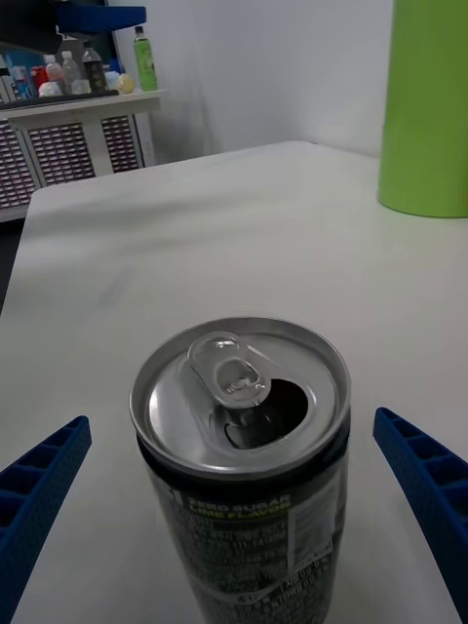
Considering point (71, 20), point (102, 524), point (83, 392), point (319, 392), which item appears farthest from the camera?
point (71, 20)

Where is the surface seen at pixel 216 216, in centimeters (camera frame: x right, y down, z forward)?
(-1.7, -12.8, 50.0)

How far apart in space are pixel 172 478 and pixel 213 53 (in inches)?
56.81

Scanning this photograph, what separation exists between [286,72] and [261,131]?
20.7cm

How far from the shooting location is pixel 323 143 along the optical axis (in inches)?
32.62

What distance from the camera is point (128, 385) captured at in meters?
0.24

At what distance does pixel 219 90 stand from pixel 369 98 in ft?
2.45

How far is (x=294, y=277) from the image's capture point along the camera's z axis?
1.123 ft

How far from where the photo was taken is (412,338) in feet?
0.83

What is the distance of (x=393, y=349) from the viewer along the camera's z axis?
248mm

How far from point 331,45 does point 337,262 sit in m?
0.59

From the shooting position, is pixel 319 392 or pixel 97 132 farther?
pixel 97 132

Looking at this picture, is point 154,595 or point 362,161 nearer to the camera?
point 154,595

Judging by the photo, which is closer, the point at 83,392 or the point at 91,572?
the point at 91,572

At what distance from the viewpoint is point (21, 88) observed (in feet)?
5.43

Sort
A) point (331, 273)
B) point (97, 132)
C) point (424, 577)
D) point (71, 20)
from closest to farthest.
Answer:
1. point (424, 577)
2. point (331, 273)
3. point (71, 20)
4. point (97, 132)

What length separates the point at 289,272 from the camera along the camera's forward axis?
35.3 cm

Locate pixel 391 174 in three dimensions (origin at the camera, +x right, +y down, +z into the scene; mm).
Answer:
(190, -166, 447)

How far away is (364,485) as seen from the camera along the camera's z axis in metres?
0.17

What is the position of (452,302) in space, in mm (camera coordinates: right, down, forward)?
(167, -9, 285)

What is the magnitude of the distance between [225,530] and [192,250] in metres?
0.36

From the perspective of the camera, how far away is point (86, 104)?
129.7 centimetres

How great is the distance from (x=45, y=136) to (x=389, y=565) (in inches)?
105.40
